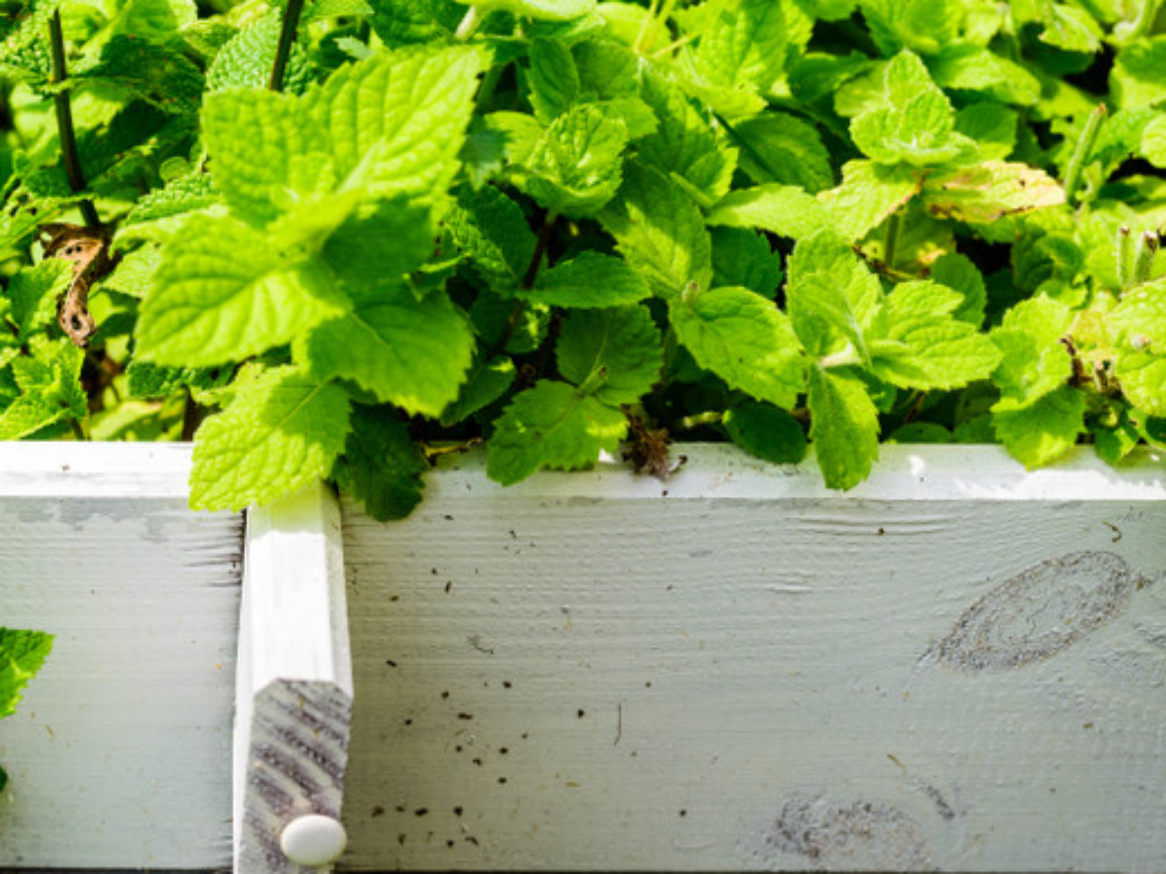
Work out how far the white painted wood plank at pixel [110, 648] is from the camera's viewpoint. Approximately 67.3 cm.
